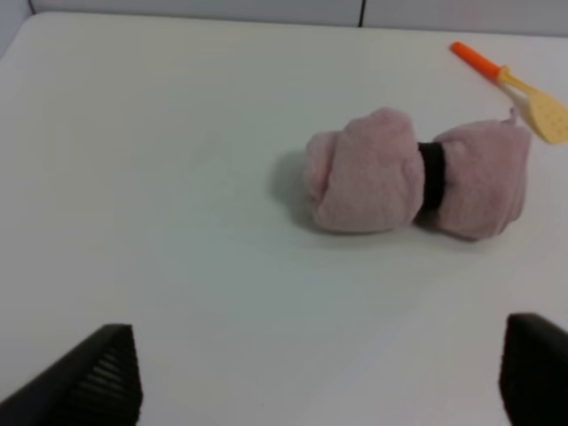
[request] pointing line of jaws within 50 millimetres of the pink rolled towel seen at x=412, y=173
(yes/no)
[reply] no
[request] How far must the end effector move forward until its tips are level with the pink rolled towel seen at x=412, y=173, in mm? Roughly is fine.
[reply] Roughly 322 millimetres.
